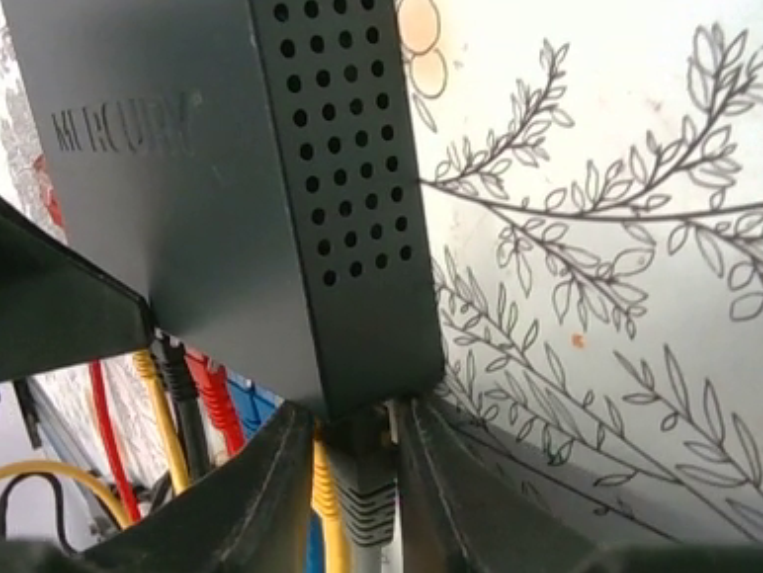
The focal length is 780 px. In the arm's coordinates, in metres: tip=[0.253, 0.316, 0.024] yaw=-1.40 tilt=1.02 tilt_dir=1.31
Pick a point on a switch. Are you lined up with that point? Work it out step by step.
Switch: at (244, 127)
Going straight down, the gripper lands at: (403, 393)
Offset right in the image ≈ -0.009 m
Offset up in the image ≈ 0.055 m
Image right, in the arm's axes = (cos(yaw), sin(yaw)) = (cos(-1.40), sin(-1.40)) = (0.170, -0.985)
Image up, in the arm's axes = (-sin(yaw), cos(yaw)) = (0.985, 0.170)
Move = offset right × image right + offset up × image up = -0.009 × (0.170, -0.985) + 0.055 × (0.985, 0.170) = (0.053, 0.018) m
New position = tip + move = (0.253, 0.316) + (0.053, 0.018) = (0.306, 0.334) m
Distance to move = √(0.053² + 0.018²) = 0.056 m
Lined up (within 0.02 m)? 0.056 ≥ 0.02, so no
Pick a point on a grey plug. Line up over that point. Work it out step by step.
Grey plug: at (370, 498)
Going straight down, the gripper lands at: (403, 393)
Offset right in the image ≈ 0.007 m, ignoring height (the point only appears left of the landing spot because of the viewpoint)
Offset up in the image ≈ -0.015 m
Image right, in the arm's axes = (cos(yaw), sin(yaw)) = (cos(-1.40), sin(-1.40)) = (0.170, -0.985)
Image up, in the arm's axes = (-sin(yaw), cos(yaw)) = (0.985, 0.170)
Move = offset right × image right + offset up × image up = 0.007 × (0.170, -0.985) + (-0.015) × (0.985, 0.170) = (-0.014, -0.009) m
New position = tip + move = (0.253, 0.316) + (-0.014, -0.009) = (0.239, 0.307) m
Distance to move = √((-0.014)² + (-0.009)²) = 0.017 m
Lined up before moving (within 0.02 m)? 0.017 < 0.02, so yes
